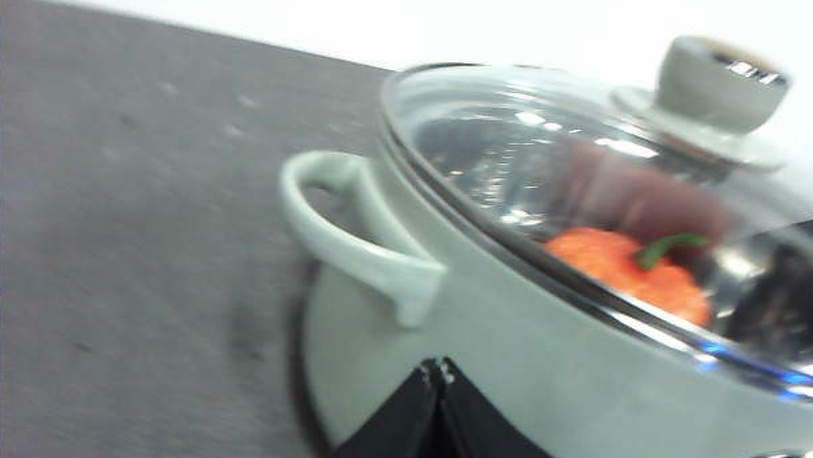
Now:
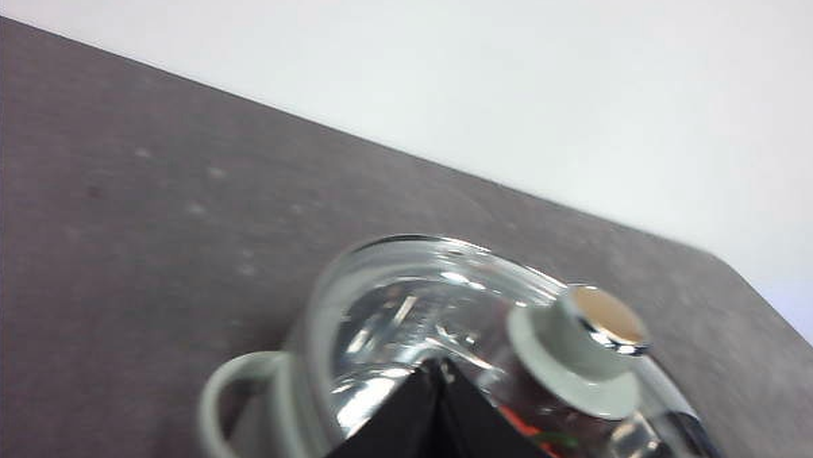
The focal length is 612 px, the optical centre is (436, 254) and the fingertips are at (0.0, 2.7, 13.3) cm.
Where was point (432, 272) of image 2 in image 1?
[501, 112]
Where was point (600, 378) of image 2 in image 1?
[737, 128]
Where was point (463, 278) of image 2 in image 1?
[537, 119]
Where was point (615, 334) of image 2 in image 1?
[753, 66]
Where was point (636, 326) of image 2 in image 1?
[774, 64]
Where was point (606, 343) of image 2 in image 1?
[746, 72]
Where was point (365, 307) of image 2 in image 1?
[435, 145]
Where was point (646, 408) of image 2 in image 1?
[781, 208]
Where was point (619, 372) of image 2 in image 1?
[759, 116]
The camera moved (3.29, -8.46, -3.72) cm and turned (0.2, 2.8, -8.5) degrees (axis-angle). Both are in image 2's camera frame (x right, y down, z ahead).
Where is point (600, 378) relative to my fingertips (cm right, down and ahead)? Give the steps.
Match in image 1: (737, 128)
Lens distortion: small
Without the rotation = (737, 128) rotated by (-0.2, -2.8, 8.5) degrees = (715, 176)
Shift in y = 176 − 378 = -202 px
Pixels from centre = 176 − 254 = -78 px
Depth = (focal length × move down − pixels from centre × move ahead) ÷ shift = (612 × (-8.46) − (-78) × (-3.72)) ÷ (-202) = (-5177.52 − 290.16) ÷ (-202) = -5467.68 ÷ (-202) = 27.1 cm
Right of the camera = (x − centre x) × depth ÷ focal length = (600 − 436) × 27.1 ÷ 612 = 7.3 cm
Down from the camera = (y − centre y) × depth ÷ focal length = (378 − 254) × 27.1 ÷ 612 = 5.5 cm
From the fingertips = (right, down, depth) − fingertips = (7.3, 5.5, 27.1) − (0.0, 2.7, 13.3) = (7.3, 2.8, 13.8) cm
Between the fingers? no
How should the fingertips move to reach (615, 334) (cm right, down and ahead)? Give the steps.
Match in image 1: (753, 66)
Lens distortion: small
Without the rotation = (753, 66) rotated by (-0.2, -2.8, 8.5) degrees = (739, 118)
Shift in y = 118 − 334 = -216 px
Pixels from centre = 118 − 254 = -136 px
Depth = (focal length × move down − pixels from centre × move ahead) ÷ shift = (612 × (-8.46) − (-136) × (-3.72)) ÷ (-216) = (-5177.52 − 505.92) ÷ (-216) = -5683.44 ÷ (-216) = 26.3 cm
Right of the camera = (x − centre x) × depth ÷ focal length = (615 − 436) × 26.3 ÷ 612 = 7.7 cm
Down from the camera = (y − centre y) × depth ÷ focal length = (334 − 254) × 26.3 ÷ 612 = 3.4 cm
From the fingertips = (right, down, depth) − fingertips = (7.7, 3.4, 26.3) − (0.0, 2.7, 13.3) = (7.7, 0.7, 13.0) cm
Between the fingers? no
